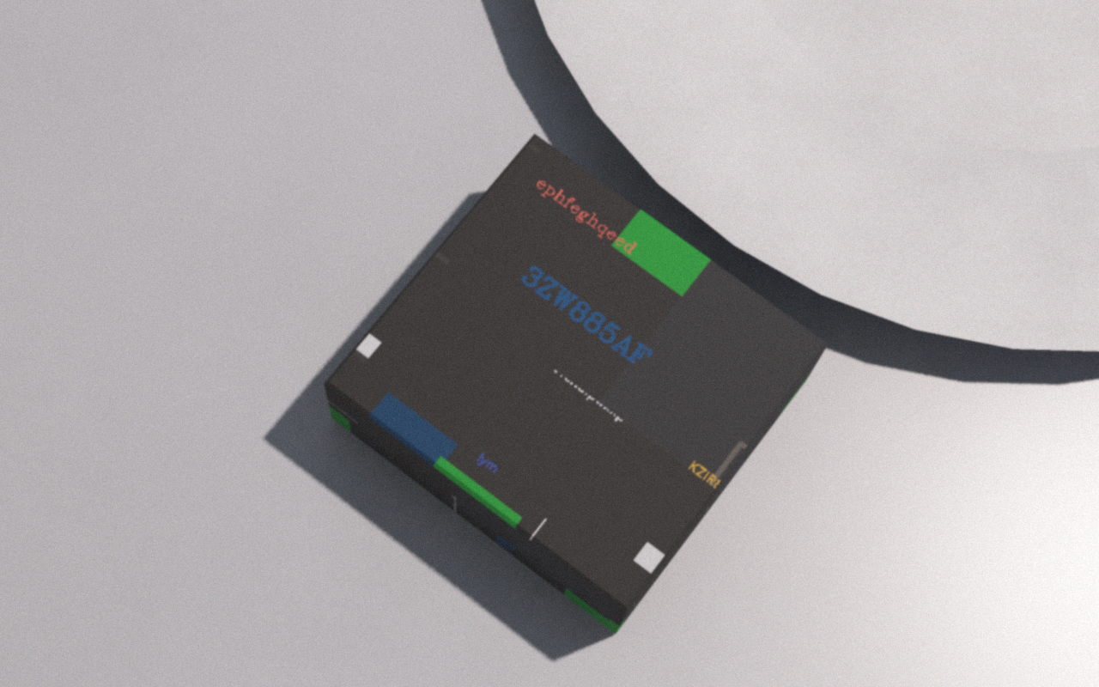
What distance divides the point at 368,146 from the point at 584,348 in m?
0.079

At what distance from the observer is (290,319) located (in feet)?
1.387

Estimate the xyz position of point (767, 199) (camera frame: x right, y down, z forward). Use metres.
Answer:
(0.048, -0.032, 0.421)

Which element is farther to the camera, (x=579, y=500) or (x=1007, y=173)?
(x=1007, y=173)

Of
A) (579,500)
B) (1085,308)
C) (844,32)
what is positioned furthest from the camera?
(844,32)

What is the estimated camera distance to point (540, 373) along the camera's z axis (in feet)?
1.288

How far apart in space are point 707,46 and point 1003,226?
0.255ft

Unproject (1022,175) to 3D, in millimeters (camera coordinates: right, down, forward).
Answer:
(107, -38, 435)

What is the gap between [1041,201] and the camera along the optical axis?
431mm

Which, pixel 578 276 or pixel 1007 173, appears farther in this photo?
pixel 1007 173

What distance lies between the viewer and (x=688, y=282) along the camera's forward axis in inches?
15.76

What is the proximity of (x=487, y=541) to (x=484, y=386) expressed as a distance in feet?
0.126

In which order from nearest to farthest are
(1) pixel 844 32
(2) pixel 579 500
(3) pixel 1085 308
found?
(2) pixel 579 500 → (3) pixel 1085 308 → (1) pixel 844 32

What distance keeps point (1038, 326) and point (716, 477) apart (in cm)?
8.2

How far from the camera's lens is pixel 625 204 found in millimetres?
405

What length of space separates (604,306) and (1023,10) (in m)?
0.133

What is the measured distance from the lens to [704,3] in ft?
1.450

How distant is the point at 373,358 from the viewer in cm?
39.2

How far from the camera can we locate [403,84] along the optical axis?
44.1 centimetres

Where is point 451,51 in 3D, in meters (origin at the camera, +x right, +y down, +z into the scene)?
(-0.023, -0.068, 0.445)

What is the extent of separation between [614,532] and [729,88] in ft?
0.365

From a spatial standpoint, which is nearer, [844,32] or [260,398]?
[260,398]

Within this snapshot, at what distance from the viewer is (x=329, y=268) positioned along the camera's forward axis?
427mm
